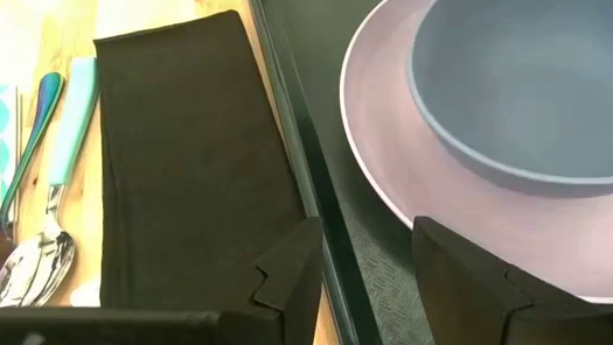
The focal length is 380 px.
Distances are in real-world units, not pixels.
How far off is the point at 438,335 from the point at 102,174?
0.25m

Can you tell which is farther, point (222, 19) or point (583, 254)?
point (222, 19)

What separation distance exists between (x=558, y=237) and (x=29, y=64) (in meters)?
0.42

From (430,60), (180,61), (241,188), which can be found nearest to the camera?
(430,60)

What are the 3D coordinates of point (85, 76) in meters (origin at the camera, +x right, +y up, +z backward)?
(-0.172, 0.075, -0.305)

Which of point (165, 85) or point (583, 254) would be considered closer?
point (583, 254)

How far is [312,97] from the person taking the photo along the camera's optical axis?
287 mm

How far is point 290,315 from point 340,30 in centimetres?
29.3

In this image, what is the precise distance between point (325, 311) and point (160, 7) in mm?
301

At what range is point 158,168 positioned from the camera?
0.27m

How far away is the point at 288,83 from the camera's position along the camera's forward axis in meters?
0.29

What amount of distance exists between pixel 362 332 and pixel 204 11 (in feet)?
0.97

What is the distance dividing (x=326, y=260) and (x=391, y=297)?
1.76 inches

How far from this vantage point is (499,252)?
0.21 m

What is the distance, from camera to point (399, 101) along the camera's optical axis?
0.883ft

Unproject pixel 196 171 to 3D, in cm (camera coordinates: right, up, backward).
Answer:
(-7.4, 0.1, -26.3)

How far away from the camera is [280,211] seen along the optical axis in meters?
0.25

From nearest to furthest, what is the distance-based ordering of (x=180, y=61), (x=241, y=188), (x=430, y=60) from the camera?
(x=430, y=60)
(x=241, y=188)
(x=180, y=61)

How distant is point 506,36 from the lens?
0.734 feet

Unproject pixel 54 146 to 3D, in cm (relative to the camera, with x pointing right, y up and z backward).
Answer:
(-18.2, 1.9, -28.5)

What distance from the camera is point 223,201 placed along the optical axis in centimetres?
25.2

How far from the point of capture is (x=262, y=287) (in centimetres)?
6.6

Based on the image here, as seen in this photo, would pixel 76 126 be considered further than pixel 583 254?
Yes
